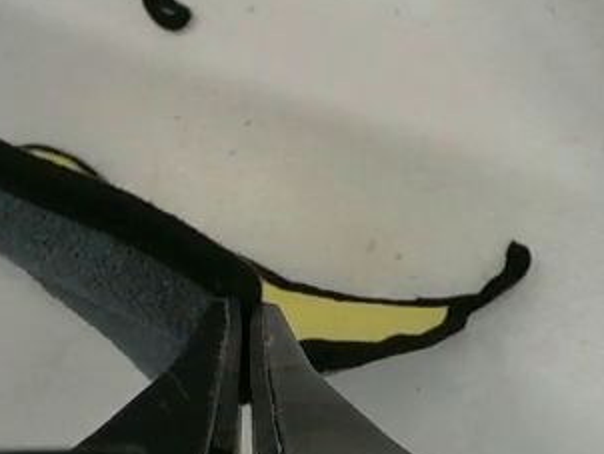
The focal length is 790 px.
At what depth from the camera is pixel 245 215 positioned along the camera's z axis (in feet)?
1.445

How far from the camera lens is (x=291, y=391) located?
0.324 feet

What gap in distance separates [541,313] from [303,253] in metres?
0.125

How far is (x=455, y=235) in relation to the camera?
41.2 centimetres

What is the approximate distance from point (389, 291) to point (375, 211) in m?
0.043

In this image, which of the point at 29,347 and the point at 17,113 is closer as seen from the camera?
the point at 29,347

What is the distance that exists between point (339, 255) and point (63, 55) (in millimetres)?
220

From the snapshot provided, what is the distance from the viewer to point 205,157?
0.453m

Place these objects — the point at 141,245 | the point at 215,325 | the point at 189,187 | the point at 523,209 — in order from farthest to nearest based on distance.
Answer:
the point at 189,187 → the point at 523,209 → the point at 141,245 → the point at 215,325

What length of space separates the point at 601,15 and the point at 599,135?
6.5cm

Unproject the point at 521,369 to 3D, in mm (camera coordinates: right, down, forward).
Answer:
(107, 70, 393)

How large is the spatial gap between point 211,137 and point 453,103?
13.7cm

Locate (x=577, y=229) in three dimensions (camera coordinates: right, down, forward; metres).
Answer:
(0.136, 0.001, 0.399)

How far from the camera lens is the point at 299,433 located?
0.283 feet

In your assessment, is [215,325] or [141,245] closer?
[215,325]

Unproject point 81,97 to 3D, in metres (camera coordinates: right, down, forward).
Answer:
(-0.137, -0.081, 0.480)

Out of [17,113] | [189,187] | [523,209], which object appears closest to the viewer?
[523,209]

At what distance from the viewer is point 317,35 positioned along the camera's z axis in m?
0.451

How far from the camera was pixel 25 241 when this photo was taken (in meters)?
0.172

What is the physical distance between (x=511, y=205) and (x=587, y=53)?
0.290 ft

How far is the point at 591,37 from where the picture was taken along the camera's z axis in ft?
1.360

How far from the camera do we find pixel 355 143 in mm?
434
